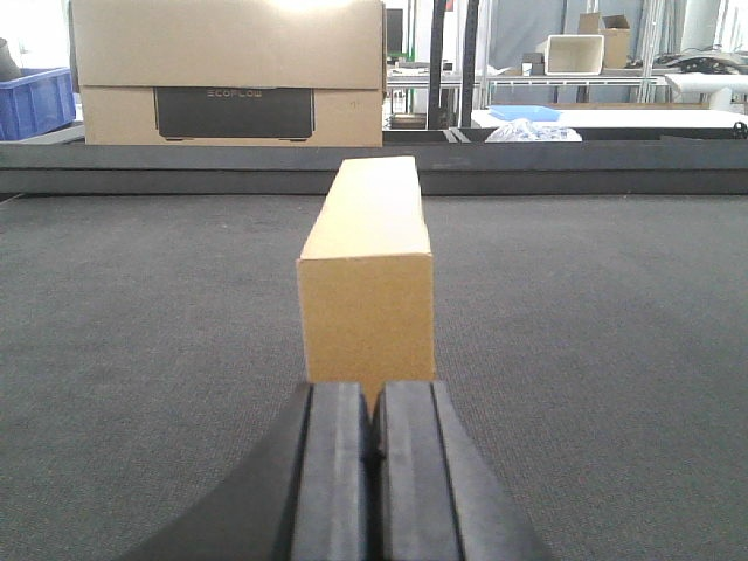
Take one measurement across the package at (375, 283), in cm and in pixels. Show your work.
Physical size ≈ 5.4 cm
Endpoints: (299, 287), (433, 281)
Size in pixels = √((433 − 299)² + (287 − 281)²) = 134 px
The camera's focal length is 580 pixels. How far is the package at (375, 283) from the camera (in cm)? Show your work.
Distance = focal length × physical size ÷ size in pixels = 580 × 5.4 ÷ 134 = 23.4 cm
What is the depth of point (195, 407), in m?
0.387
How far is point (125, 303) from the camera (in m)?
0.544
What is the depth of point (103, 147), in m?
0.901
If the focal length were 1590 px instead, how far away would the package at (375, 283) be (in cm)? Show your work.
Distance = focal length × physical size ÷ size in pixels = 1590 × 5.4 ÷ 134 = 64.1 cm
